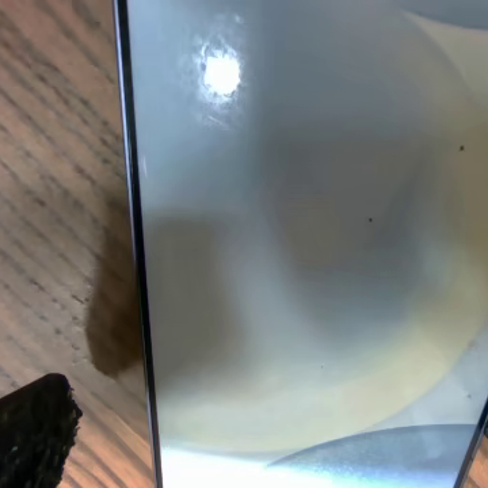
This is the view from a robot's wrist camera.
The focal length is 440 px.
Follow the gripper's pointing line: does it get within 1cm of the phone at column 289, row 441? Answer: no
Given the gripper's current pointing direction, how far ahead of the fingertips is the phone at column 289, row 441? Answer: ~7mm
